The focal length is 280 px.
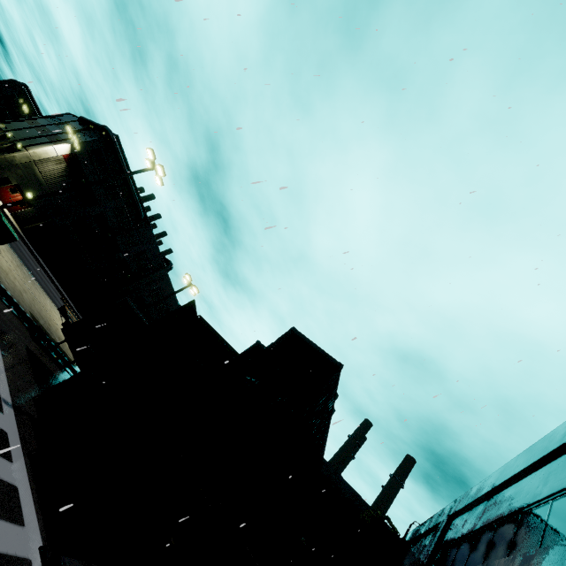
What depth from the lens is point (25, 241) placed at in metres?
32.4

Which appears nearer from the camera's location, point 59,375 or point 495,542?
point 495,542

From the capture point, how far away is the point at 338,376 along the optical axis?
10.5 metres

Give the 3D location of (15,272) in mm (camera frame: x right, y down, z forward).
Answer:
(-15317, -582, 16203)

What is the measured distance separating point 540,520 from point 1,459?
12.5 m

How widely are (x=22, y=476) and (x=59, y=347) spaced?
1182 cm

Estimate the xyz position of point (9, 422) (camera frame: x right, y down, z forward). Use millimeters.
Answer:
(-6442, 3278, 6660)

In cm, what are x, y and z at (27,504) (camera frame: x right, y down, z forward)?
(-497, 432, 552)

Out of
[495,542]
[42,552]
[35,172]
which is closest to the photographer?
[42,552]

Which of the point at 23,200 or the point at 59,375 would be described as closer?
the point at 59,375

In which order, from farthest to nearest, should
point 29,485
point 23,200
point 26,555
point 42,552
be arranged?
1. point 23,200
2. point 29,485
3. point 42,552
4. point 26,555

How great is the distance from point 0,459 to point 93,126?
45.8 m

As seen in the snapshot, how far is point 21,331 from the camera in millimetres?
11875

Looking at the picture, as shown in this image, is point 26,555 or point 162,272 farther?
point 162,272

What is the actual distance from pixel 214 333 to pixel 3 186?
39233 mm

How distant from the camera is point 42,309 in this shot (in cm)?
1736

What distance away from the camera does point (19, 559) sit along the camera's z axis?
452cm

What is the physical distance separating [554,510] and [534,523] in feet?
2.72

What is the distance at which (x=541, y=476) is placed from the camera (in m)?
8.19

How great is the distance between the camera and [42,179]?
34.4 metres

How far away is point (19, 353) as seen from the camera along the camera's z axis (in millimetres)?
10031

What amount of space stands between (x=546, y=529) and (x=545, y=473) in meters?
1.84

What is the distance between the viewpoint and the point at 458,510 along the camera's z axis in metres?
12.5
